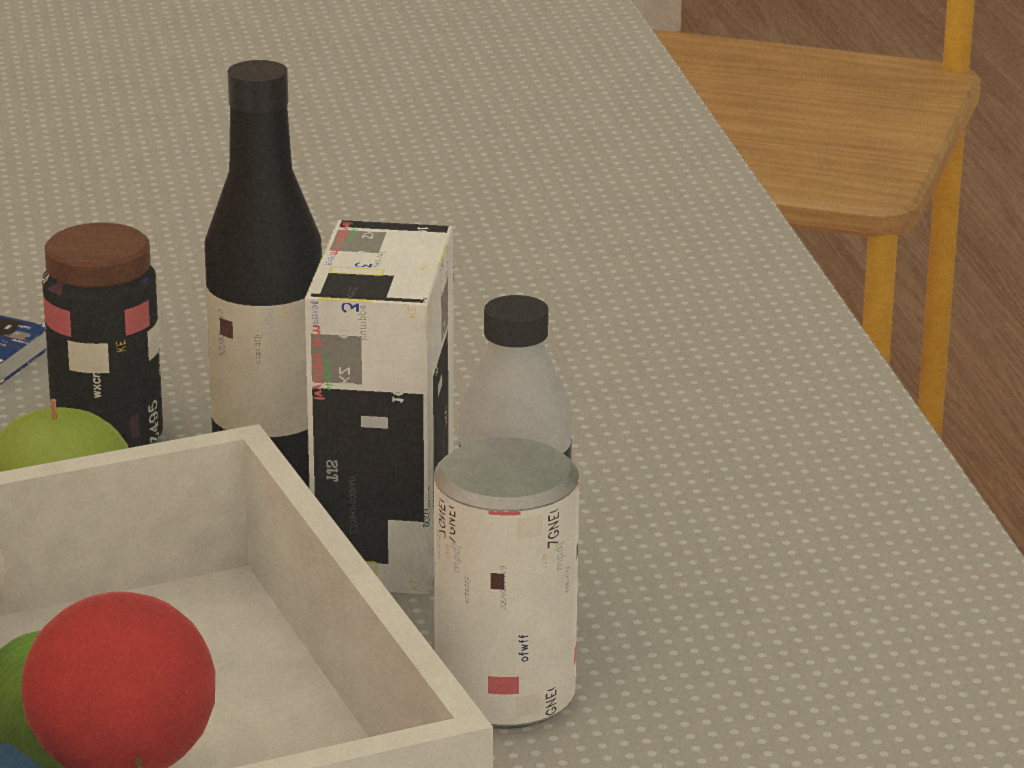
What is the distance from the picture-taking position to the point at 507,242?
1950mm

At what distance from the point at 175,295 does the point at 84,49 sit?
43.0 centimetres

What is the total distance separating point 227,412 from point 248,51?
0.670 meters

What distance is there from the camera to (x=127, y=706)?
1310mm

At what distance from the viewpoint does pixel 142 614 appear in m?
1.328

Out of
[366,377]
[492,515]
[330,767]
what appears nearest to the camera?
[330,767]

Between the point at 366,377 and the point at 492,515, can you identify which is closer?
the point at 492,515

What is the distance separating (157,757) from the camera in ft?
4.367

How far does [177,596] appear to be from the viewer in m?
1.555

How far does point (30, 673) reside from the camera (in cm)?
132.9

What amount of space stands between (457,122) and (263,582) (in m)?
0.637

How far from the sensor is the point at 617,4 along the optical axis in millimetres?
2342

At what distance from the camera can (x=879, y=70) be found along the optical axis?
3.305m

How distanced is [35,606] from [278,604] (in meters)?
0.119

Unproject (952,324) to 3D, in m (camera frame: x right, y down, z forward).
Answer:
(0.536, -0.072, 3.821)

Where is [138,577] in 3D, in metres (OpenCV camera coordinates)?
(-0.185, 0.096, 1.559)

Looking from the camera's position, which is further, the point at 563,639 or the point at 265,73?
the point at 265,73
